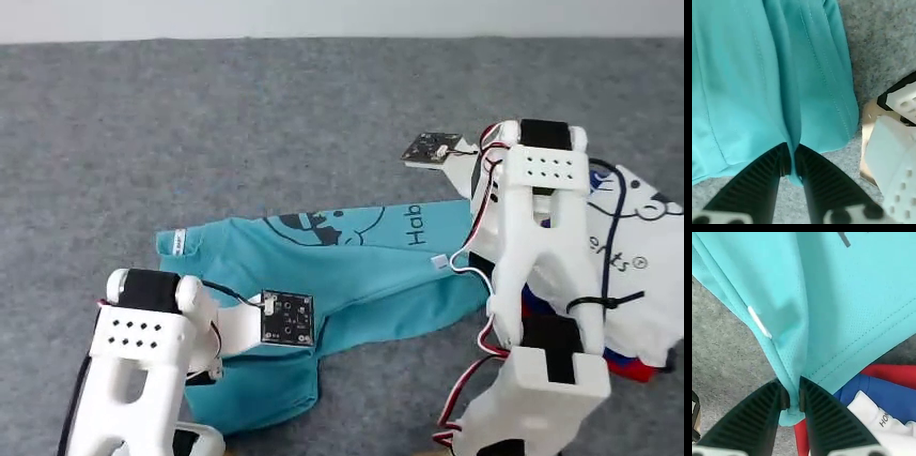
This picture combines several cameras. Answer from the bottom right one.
1. Which is the more distant of pixel [880, 258] and pixel [707, 376]?
1. pixel [707, 376]
2. pixel [880, 258]
1
2. From where the camera is, is pixel [713, 443] the more distant one compared to pixel [714, 353]?
1. No
2. Yes
1
3. How far does the camera sit from pixel [812, 360]?
1. 15 cm
2. 8 cm
3. 53 cm
4. 28 cm
1
4. Compute the norm of the vector from pixel [812, 360] to pixel [834, 268].
1. 21 cm
2. 11 cm
3. 6 cm
3
5. Any idea how far pixel [713, 443] is from pixel [880, 258]?
1. 6 cm
2. 4 cm
3. 13 cm
4. 9 cm
3
6. Between pixel [884, 279] and pixel [714, 353], what's the distance?
1. 16 cm
2. 24 cm
3. 7 cm
4. 11 cm
1
